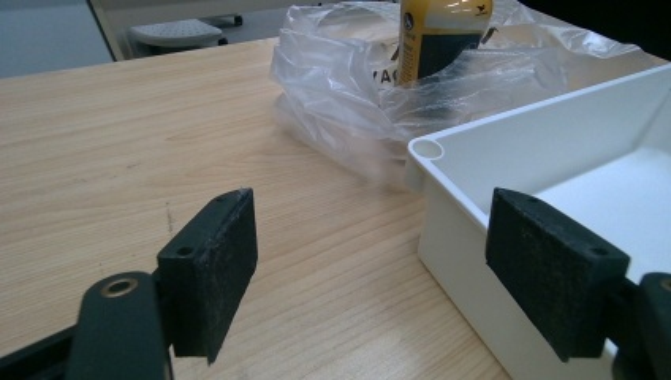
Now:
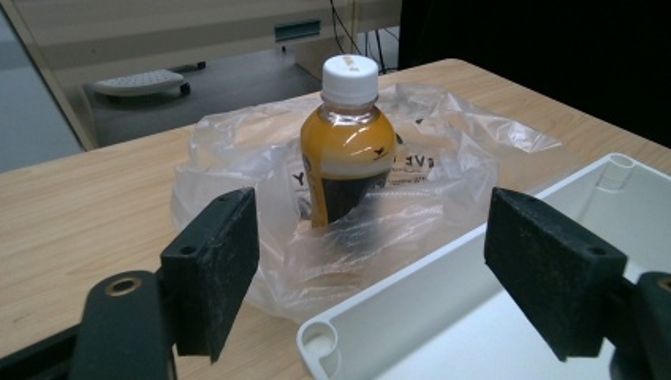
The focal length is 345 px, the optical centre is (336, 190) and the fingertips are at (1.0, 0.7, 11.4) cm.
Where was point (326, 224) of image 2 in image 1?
[419, 78]
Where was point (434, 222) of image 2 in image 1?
[526, 78]
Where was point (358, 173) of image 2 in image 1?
[460, 28]
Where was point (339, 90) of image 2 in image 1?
out of view
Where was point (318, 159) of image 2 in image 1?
[424, 11]
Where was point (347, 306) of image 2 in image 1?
[450, 132]
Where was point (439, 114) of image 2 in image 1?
[511, 24]
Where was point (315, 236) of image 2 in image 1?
[410, 88]
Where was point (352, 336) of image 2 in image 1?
[455, 156]
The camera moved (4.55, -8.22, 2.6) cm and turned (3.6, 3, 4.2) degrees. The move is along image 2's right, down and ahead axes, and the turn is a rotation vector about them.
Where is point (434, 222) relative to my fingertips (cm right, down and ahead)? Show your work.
Match in image 1: (526, 78)
Lens distortion: small
With the camera's turn undone = (526, 78) rotated by (-3.6, -3, -4.2) degrees = (492, 92)
Disparity in y = 92 − 222 = -130 px
Pixels from centre = 92 − 190 = -98 px
Depth = (focal length × move down − pixels from centre × move ahead) / disparity = (345 × (-8.22) − (-98) × 2.6) / (-130) = (-2835.9 − (-254.8)) / (-130) = -2581.1 / (-130) = 19.9 cm
Right of the camera = (x − centre x) × depth / focal length = (434 − 336) × 19.9 / 345 = 5.7 cm
Down from the camera = (y − centre y) × depth / focal length = (222 − 190) × 19.9 / 345 = 1.8 cm
From the fingertips = (right, down, depth) − fingertips = (5.7, 1.8, 19.9) − (1.0, 0.7, 11.4) = (4.7, 1.1, 8.5) cm
Would the fingertips close on that exact spot? no
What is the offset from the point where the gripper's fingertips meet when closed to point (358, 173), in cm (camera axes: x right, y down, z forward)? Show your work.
Match in image 1: (460, 28)
Lens distortion: small
With the camera's turn undone = (460, 28) rotated by (-3.6, -3, -4.2) degrees = (426, 49)
Disparity in y = 49 − 173 = -124 px
Pixels from centre = 49 − 190 = -141 px
Depth = (focal length × move down − pixels from centre × move ahead) / disparity = (345 × (-8.22) − (-141) × 2.6) / (-124) = (-2835.9 − (-366.6)) / (-124) = -2469.3 / (-124) = 19.9 cm
Right of the camera = (x − centre x) × depth / focal length = (358 − 336) × 19.9 / 345 = 1.3 cm
Down from the camera = (y − centre y) × depth / focal length = (173 − 190) × 19.9 / 345 = -1.0 cm
From the fingertips = (right, down, depth) − fingertips = (1.3, -1.0, 19.9) − (1.0, 0.7, 11.4) = (0.3, -1.7, 8.5) cm
Would the fingertips close on that exact spot? no
